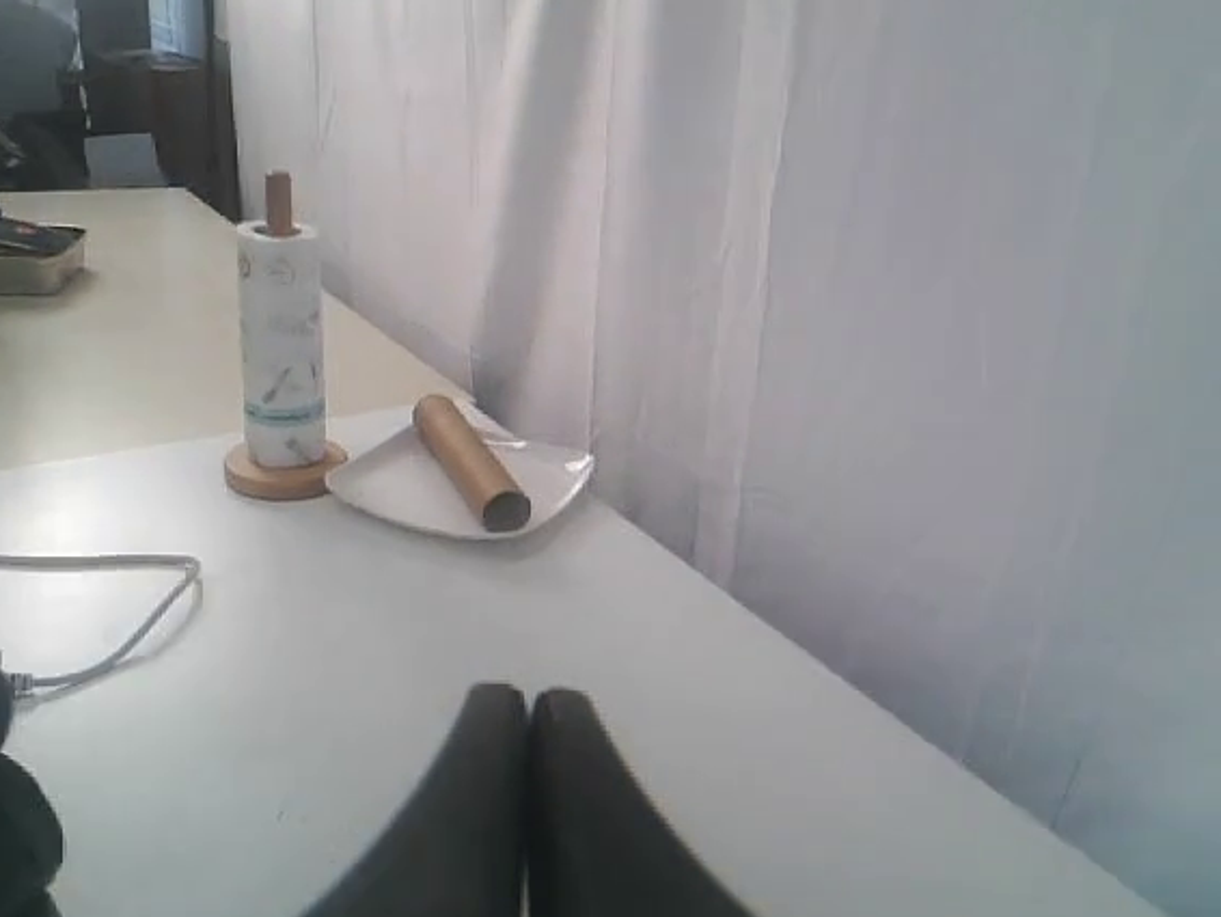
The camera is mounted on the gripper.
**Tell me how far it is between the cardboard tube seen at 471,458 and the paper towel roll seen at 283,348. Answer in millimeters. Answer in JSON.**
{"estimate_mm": 211}

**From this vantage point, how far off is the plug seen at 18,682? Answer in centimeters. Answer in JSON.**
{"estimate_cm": 78.0}

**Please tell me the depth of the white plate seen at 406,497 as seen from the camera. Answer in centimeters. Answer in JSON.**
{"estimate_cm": 106.7}

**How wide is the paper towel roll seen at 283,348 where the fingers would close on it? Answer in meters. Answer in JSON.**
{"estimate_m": 0.074}

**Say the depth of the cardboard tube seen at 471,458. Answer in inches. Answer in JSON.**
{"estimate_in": 41.9}

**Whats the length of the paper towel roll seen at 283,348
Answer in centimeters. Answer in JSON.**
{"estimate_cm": 23.2}

